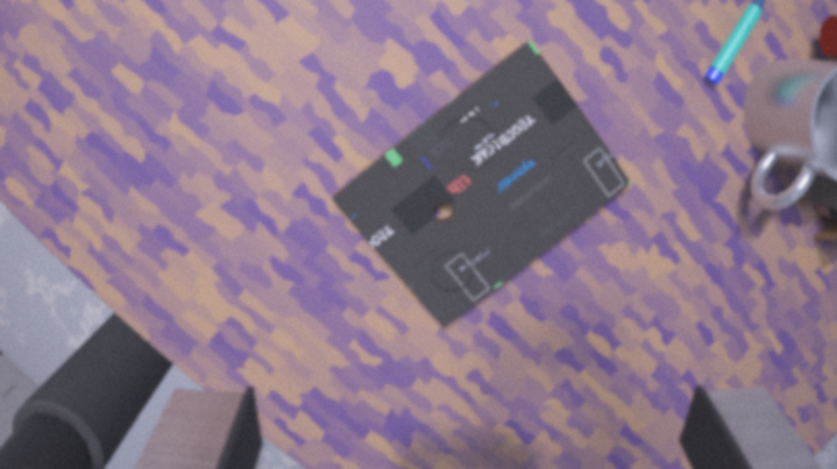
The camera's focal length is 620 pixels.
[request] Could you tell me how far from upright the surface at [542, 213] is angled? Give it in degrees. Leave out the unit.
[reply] 90
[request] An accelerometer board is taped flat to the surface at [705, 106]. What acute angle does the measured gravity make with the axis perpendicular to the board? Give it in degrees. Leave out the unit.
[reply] 0
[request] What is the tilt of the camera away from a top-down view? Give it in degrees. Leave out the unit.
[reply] 16
